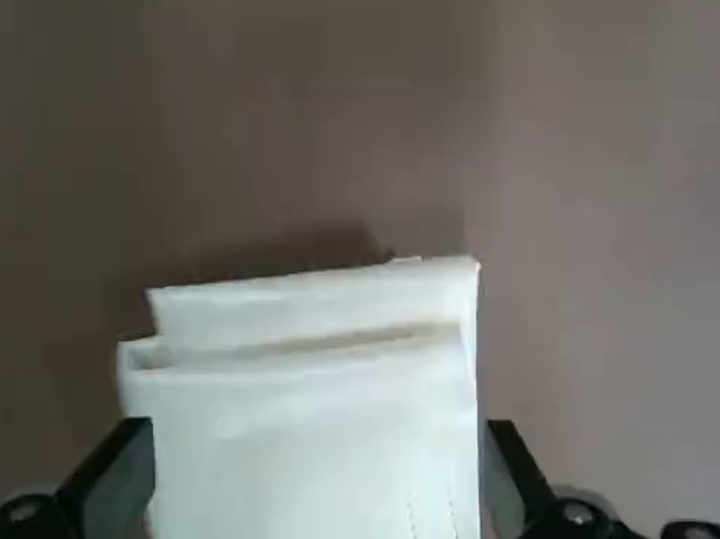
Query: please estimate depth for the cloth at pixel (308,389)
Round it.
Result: Around 28cm
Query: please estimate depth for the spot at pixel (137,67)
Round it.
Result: Around 27cm
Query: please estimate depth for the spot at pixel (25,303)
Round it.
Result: Around 27cm
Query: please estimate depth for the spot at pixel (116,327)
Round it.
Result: Around 29cm
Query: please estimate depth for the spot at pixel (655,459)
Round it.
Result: Around 48cm
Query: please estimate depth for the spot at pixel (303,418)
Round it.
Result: Around 29cm
